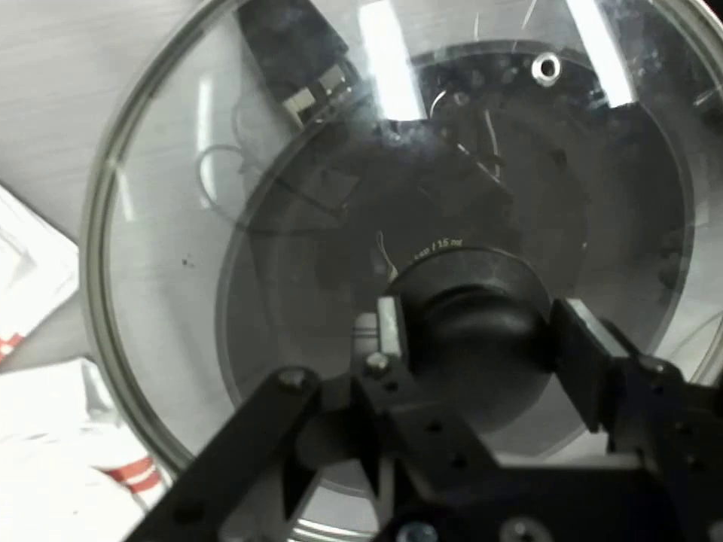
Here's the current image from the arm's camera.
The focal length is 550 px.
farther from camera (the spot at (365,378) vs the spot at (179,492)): spot at (365,378)
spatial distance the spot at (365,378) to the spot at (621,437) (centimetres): 5.4
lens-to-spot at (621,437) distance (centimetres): 11.2
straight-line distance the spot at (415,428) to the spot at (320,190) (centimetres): 13.4
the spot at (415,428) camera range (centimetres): 9.7
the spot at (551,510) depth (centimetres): 8.4
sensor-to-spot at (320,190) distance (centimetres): 21.4
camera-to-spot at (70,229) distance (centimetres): 31.2
